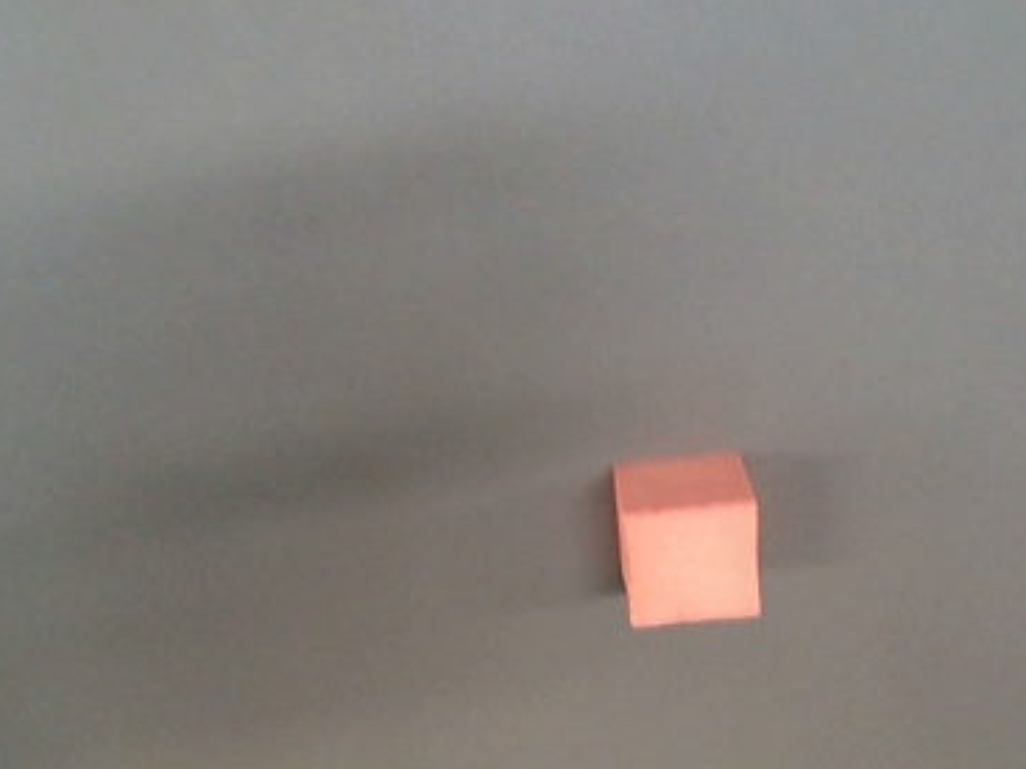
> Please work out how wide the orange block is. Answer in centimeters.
6.3 centimetres
